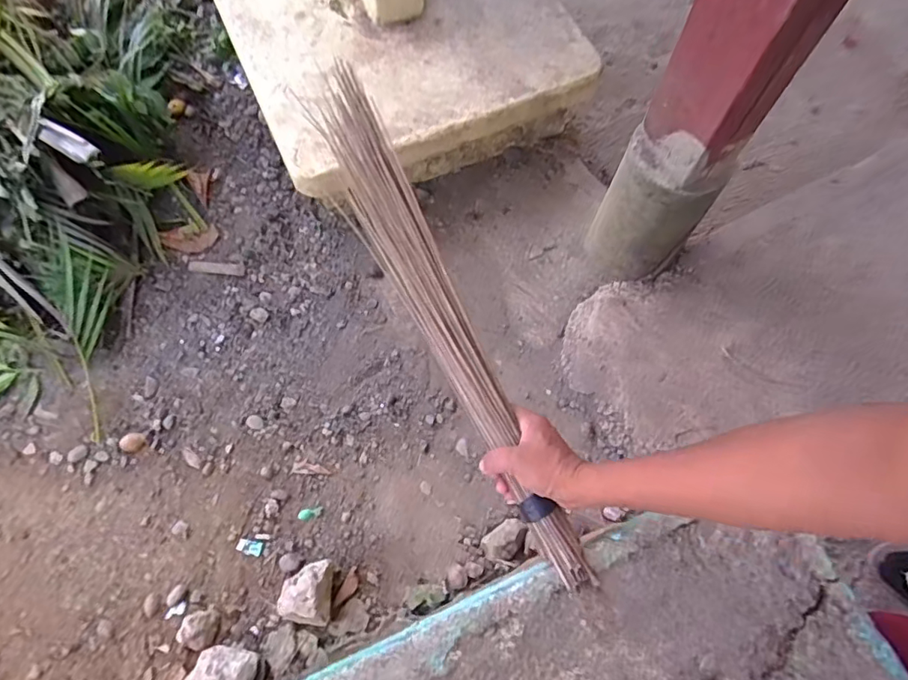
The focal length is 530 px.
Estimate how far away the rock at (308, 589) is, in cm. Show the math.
Edges: (320, 559), (320, 627)
Real span ≈ 12.8 cm
Span in pixels = 627 − 559 = 68 px
Depth = focal length × real span / span in pixels = 530 × 12.8 / 68 = 99.8 cm
